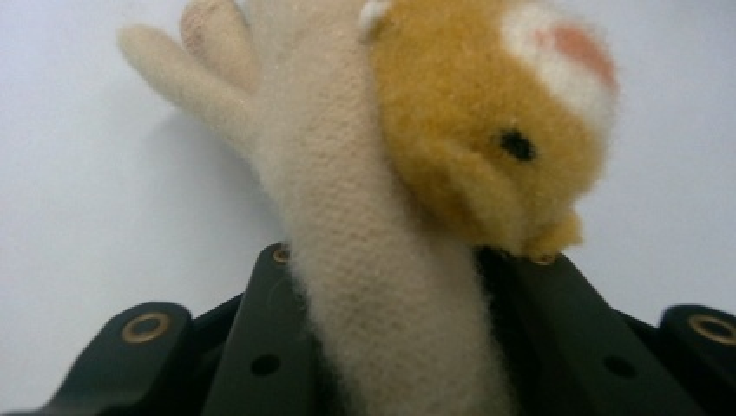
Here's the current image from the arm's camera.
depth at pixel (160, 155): 5 in.
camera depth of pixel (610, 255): 5 in.
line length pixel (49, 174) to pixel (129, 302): 2 in.
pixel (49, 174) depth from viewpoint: 5 in.
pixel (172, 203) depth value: 5 in.
